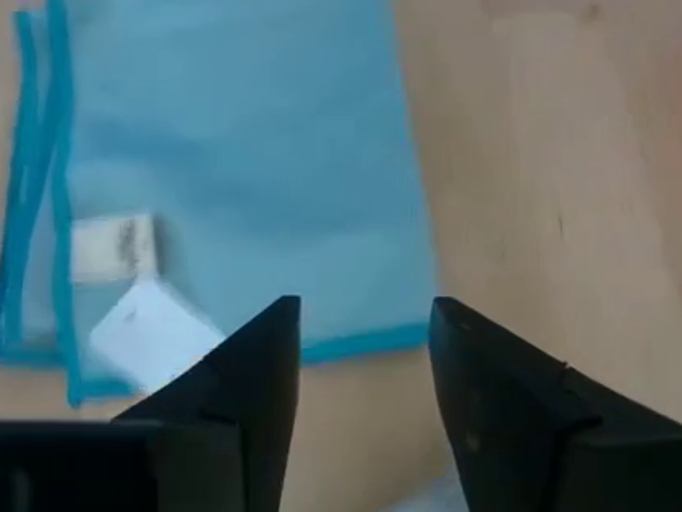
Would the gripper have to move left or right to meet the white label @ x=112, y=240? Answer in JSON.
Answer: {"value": "left"}
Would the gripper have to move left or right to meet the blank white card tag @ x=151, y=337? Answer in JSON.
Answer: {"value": "left"}
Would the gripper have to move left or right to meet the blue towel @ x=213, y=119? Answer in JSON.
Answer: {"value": "left"}
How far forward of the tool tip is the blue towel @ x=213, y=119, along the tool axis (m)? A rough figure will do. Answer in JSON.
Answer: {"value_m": 0.15}
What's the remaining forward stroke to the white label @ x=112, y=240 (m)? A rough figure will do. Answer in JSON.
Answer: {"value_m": 0.12}
